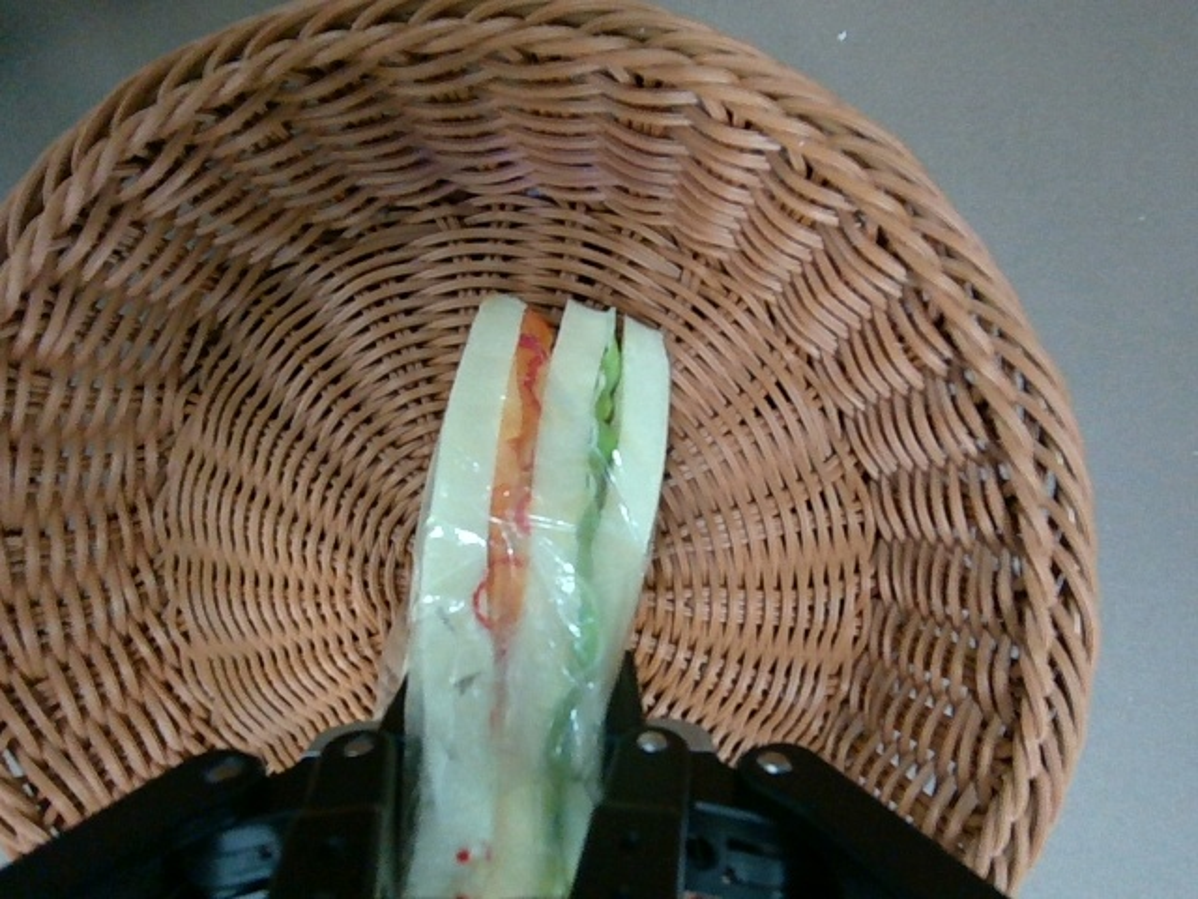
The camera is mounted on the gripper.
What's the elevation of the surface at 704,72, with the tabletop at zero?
5.9 cm
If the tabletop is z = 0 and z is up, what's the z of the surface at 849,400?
2.4 cm
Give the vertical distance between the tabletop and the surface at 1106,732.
0.0 cm
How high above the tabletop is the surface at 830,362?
2.4 cm
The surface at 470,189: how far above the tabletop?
2.2 cm
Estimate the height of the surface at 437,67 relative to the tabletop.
5.4 cm
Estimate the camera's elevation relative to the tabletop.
22.0 cm
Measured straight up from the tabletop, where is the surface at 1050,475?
5.7 cm
